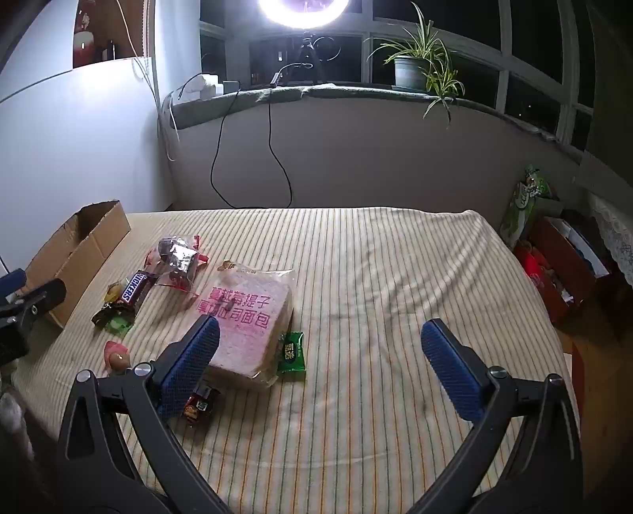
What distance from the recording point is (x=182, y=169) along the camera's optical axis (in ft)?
2.141

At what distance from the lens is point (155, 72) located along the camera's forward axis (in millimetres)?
460

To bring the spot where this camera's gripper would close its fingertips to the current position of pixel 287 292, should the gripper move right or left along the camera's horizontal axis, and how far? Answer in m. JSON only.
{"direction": "left", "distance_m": 0.027}

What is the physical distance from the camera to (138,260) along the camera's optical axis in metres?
0.298

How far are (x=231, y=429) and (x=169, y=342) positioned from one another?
0.111m

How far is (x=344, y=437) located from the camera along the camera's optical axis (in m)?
0.139

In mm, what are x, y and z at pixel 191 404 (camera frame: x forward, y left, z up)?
(142, 98, -120)

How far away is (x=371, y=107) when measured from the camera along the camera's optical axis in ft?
1.744

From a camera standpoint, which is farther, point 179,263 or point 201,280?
point 201,280

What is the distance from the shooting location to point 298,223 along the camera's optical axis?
358mm

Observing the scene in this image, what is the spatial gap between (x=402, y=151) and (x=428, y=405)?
23.88 inches

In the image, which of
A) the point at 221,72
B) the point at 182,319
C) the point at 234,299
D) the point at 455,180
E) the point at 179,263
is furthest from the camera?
the point at 221,72

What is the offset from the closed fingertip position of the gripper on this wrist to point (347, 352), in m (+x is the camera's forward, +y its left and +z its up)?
(0.069, -0.025, -0.053)

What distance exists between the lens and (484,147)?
1.801 ft

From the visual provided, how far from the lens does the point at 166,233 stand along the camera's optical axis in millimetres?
349

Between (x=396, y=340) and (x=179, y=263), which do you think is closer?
(x=396, y=340)

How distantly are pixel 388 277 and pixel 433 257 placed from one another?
7.6cm

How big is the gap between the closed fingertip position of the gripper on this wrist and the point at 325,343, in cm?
9.1

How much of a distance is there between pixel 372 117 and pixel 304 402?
0.615m

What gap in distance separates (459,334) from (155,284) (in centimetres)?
35.8

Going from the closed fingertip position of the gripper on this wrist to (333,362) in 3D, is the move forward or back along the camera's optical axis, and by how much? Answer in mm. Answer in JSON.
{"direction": "forward", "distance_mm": 62}

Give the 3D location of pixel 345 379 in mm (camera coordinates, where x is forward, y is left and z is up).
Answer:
(177, -23, -105)

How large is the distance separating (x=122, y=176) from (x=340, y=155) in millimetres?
597

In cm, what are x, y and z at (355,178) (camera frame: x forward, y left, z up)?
(65.7, -10.6, 20.0)

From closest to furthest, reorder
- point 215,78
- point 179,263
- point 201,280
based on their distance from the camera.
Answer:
point 179,263, point 201,280, point 215,78

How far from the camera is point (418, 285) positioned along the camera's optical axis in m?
0.256

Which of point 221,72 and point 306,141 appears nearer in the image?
point 306,141
